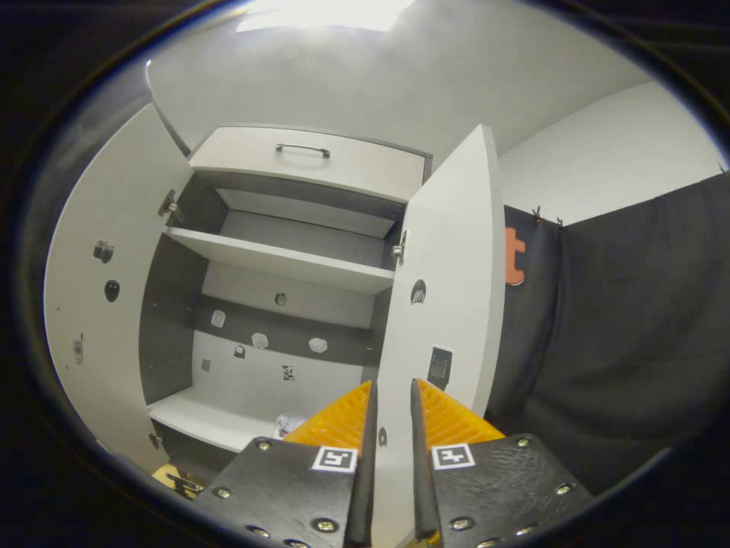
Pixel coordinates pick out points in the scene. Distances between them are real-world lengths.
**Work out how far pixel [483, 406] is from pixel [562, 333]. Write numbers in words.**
Eighty-five centimetres.

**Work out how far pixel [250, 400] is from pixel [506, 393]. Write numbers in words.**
Eighty-three centimetres.

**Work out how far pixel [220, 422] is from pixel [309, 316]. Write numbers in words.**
Thirty-nine centimetres.

